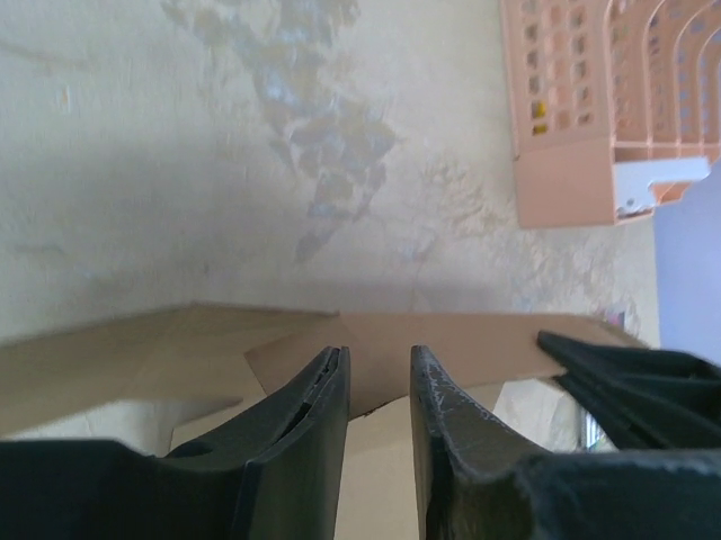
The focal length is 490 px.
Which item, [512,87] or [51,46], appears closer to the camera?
[51,46]

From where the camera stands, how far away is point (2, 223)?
0.661 ft

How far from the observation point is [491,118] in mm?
402

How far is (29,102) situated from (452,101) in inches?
10.57

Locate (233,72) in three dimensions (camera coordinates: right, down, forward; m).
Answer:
(-0.065, -0.103, 0.260)

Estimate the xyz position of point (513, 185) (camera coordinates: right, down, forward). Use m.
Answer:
(0.137, -0.076, 0.423)

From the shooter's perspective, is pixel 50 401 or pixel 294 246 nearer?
pixel 50 401

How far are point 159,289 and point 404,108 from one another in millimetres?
202

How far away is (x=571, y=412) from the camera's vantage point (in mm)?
497

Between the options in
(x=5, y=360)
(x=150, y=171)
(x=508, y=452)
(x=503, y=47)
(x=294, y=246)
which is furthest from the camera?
(x=503, y=47)

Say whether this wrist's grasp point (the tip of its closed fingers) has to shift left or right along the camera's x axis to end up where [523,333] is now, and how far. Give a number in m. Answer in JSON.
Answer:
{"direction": "right", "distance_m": 0.076}

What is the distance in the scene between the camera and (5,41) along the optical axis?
7.95 inches

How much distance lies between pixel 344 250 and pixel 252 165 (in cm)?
7.5

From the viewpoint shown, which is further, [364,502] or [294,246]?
[364,502]

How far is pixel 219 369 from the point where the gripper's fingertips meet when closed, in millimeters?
116

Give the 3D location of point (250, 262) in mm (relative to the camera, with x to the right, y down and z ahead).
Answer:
(-58, -4, 267)

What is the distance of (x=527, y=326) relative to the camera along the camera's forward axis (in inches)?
9.56

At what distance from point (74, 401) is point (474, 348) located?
17.0cm

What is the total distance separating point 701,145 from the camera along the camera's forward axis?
49.7 cm

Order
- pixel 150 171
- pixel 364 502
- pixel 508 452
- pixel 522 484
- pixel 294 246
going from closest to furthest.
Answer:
pixel 522 484
pixel 508 452
pixel 150 171
pixel 294 246
pixel 364 502

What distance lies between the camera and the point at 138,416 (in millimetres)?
231

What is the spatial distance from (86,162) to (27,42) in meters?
0.05

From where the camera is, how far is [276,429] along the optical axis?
0.273 feet

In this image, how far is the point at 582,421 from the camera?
50.5 centimetres

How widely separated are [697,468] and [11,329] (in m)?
0.24

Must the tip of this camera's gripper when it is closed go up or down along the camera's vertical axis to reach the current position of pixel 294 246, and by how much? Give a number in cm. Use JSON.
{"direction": "up", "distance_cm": 4.0}

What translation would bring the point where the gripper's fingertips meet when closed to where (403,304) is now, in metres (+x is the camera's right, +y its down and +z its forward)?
(0.026, -0.002, 0.192)
